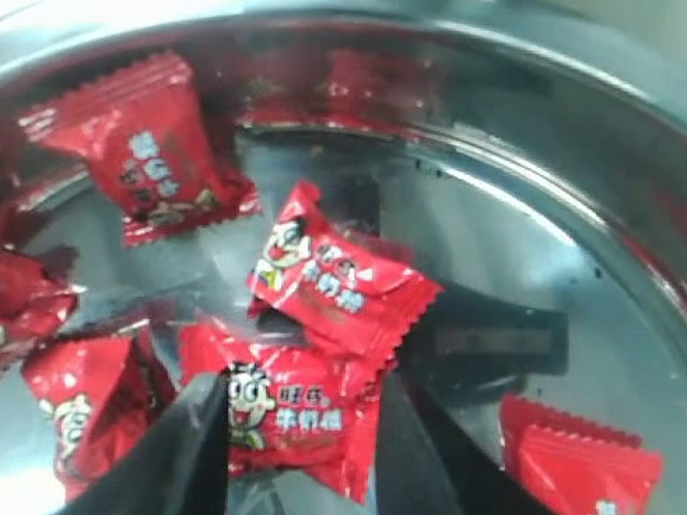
Operator: Work out how far the bowl floor at 523,255 is from the spot at 239,315.
Robot: Around 2.3in.
Operator: Quick sanity check: the bowl floor at 523,255 more than 3in out from the camera? (yes/no)
Robot: Yes.
Operator: What distance is the spot at 122,90 from the camera at?
Robot: Around 4.2in.
Operator: The spot at 185,66 and the spot at 638,412: which one is nearer to the camera?
Robot: The spot at 185,66.
Operator: the camera and the spot at 133,270 less than 3.6in apart? (yes/no)
Robot: No.
